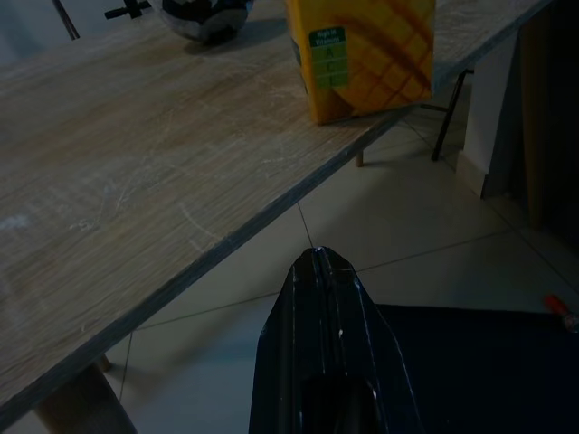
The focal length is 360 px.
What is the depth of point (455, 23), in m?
0.291
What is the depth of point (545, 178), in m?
0.916
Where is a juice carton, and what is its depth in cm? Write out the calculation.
Pixel: (363, 50)
Edge pixels: (298, 61), (431, 61)
Size in pixels = 431 - 298 = 133 px
Physical size ≈ 7.3 cm
Depth = focal length * physical size / size in pixels = 360 * 7.3 / 133 = 19.8 cm
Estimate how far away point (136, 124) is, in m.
0.276
